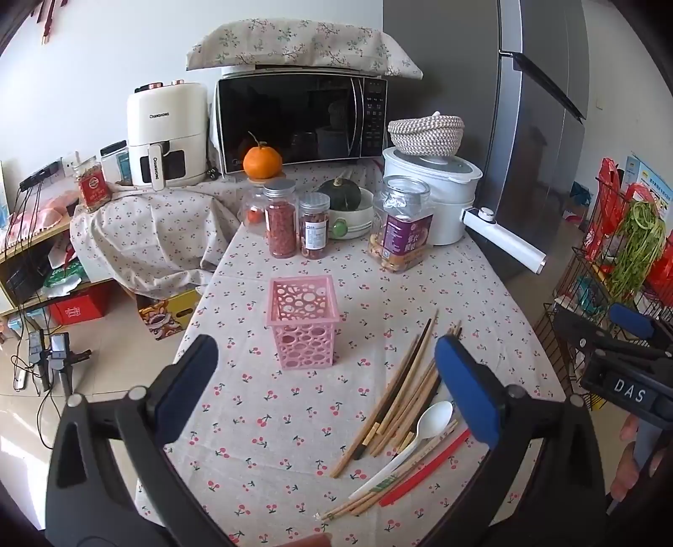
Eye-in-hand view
(1) i need the depth for the point at <283, 391>
Answer in m.
Solution: It's 0.292 meters away.
(2) The microwave at <301, 120> or the tangerine at <262, 162>: which one is nearer the camera?
Solution: The closer one is the tangerine.
(3) In this image, is the bowl at <359, 219> over 0.2 meters away from the camera?
Solution: yes
(4) The microwave at <301, 120> is how far from the bowl at <359, 219>, in m?
Solution: It's about 0.298 meters.
